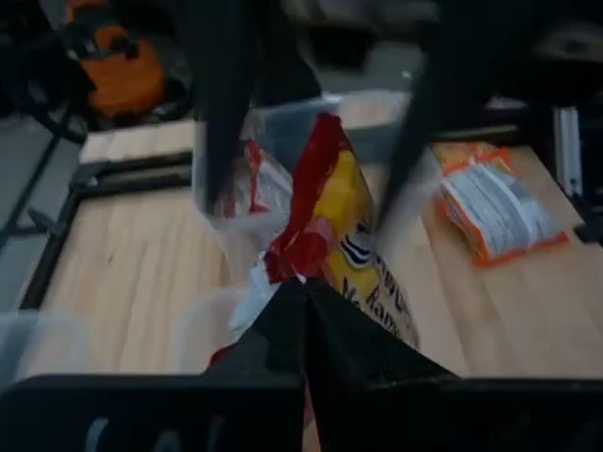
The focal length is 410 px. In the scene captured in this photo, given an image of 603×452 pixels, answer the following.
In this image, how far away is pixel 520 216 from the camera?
19.82 inches

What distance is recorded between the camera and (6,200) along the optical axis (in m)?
1.919

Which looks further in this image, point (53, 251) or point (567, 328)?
point (53, 251)

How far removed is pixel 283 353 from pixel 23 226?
215.3 centimetres

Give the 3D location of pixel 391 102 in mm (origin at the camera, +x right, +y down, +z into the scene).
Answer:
(121, -167, 561)

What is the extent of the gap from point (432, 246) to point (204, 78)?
474 mm

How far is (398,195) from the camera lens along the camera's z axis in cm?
10.7

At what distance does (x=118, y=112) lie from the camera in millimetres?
2085

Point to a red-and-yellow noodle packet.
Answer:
(331, 239)

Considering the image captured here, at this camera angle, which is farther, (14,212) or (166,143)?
(14,212)

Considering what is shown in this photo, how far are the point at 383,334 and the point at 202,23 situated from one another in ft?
0.312

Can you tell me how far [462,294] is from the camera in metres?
0.489

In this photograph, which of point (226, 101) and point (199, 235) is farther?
point (199, 235)

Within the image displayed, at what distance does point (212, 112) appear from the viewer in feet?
0.356

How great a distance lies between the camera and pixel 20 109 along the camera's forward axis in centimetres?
237.8

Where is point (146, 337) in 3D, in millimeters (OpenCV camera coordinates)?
(-186, 133, 472)

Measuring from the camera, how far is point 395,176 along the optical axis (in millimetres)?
107

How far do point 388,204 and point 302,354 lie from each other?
5.5cm
